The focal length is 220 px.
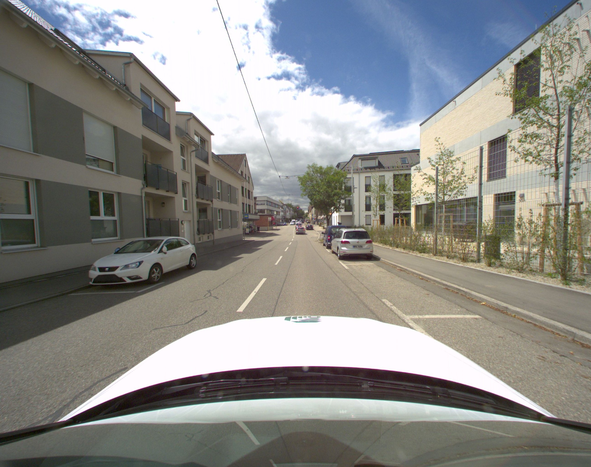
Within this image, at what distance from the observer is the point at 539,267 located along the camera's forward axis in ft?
19.5

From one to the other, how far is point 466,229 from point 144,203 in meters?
14.7

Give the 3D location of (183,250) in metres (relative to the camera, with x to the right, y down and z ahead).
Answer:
(-4.52, 0.70, 8.61)

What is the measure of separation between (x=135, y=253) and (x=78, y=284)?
67.5 inches

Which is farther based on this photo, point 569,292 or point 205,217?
point 205,217

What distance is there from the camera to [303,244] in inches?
837

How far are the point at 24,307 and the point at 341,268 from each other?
8.68 m

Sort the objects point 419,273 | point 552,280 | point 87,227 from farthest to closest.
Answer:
1. point 87,227
2. point 419,273
3. point 552,280

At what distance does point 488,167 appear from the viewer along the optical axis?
15.0 metres

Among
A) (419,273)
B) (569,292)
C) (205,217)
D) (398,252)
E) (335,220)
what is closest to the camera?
(569,292)

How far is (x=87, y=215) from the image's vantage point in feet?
27.9

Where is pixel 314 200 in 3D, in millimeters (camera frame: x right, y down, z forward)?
(1469, -3181, 22687)

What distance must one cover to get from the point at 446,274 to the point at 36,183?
13.1 metres

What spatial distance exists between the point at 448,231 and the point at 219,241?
748 inches

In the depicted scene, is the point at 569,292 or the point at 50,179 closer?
the point at 569,292

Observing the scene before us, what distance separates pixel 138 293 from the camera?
5709 mm

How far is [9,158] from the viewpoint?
6253mm

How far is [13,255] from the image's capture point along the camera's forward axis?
6298 mm

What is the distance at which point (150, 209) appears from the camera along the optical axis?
14271 mm

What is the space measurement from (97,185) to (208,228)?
1013 cm

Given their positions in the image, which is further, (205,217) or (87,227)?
(205,217)

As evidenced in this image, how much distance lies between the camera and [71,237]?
7908 mm

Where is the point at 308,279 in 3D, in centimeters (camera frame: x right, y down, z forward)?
(27, 147, 689)
